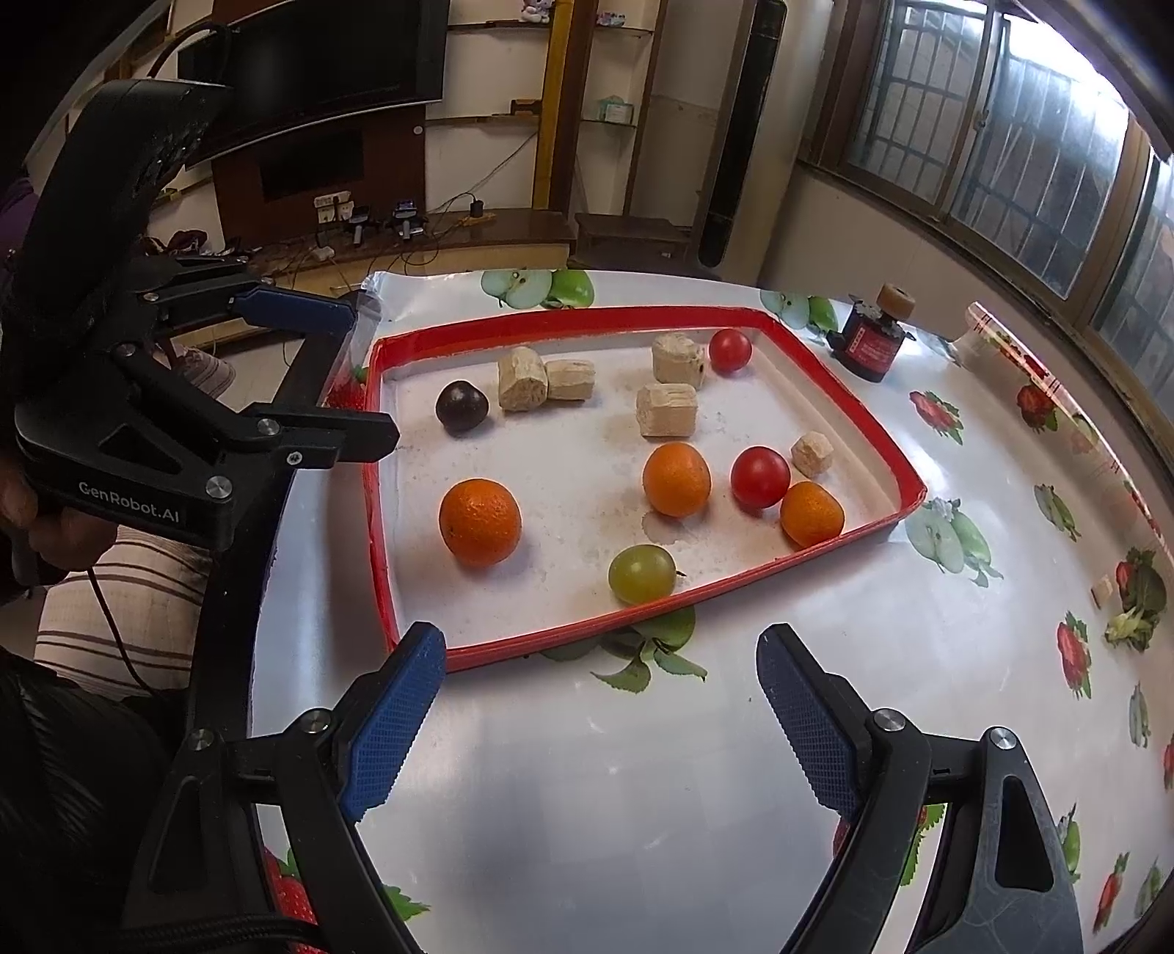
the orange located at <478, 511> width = 3 centimeters
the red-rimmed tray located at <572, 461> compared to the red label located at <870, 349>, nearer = the red-rimmed tray
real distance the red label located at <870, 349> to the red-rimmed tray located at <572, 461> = 30 centimeters
